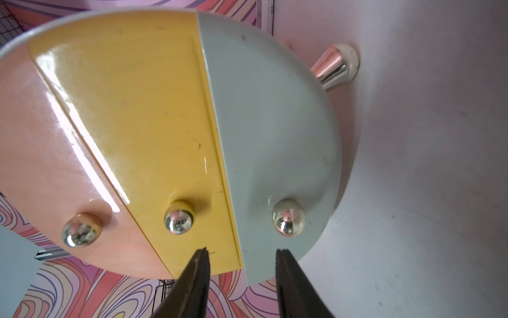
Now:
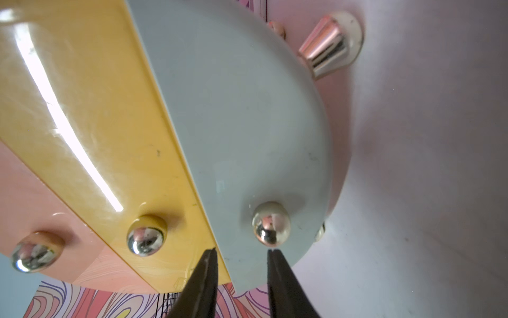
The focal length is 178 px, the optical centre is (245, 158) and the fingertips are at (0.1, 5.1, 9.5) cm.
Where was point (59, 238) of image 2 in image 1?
[99, 220]
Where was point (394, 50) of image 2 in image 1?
[383, 73]
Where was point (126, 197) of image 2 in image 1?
[165, 183]
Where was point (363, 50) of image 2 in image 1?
[360, 71]
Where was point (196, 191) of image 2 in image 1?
[226, 181]
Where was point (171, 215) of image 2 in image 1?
[200, 200]
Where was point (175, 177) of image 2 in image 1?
[208, 167]
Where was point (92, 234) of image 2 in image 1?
[129, 216]
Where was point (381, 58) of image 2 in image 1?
[374, 77]
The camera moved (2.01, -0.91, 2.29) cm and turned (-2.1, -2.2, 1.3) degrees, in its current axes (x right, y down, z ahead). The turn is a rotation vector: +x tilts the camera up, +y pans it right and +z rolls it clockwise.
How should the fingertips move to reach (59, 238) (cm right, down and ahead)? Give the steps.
Match in image 1: (99, 220)
Lens distortion: small
Without the rotation = (99, 220) rotated by (2.1, 2.2, -1.3) degrees = (113, 214)
Shift in x = 113 − 59 = 54 px
Pixels from centre = 113 − 245 = -132 px
Depth = (focal length × move right − pixels from centre × move ahead) ÷ shift = (178 × 2.01 − (-132) × 2.29) ÷ 54 = (357.78 − (-302.28)) ÷ 54 = 660.06 ÷ 54 = 12.2 cm
Right of the camera ≈ -12.8 cm
Down from the camera ≈ 5.1 cm
Offset = (right, down, depth) − fingertips = (-12.8, 5.1, 12.2) − (0.1, 5.1, 9.5) = (-12.9, 0.0, 2.7) cm
Between the fingers? no
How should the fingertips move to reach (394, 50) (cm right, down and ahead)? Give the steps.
Match in image 1: (383, 73)
Lens distortion: small
Without the rotation = (383, 73) rotated by (2.1, 2.2, -1.3) degrees = (395, 59)
Shift in y = 59 − 50 = 9 px, too small to triangulate
Estimated depth ≈ 7.5 cm
Right of the camera ≈ 6.3 cm
Down from the camera ≈ -4.3 cm
Offset = (right, down, depth) − fingertips = (6.3, -4.3, 7.5) − (0.1, 5.1, 9.5) = (6.2, -9.4, -2.0) cm
Between the fingers? no
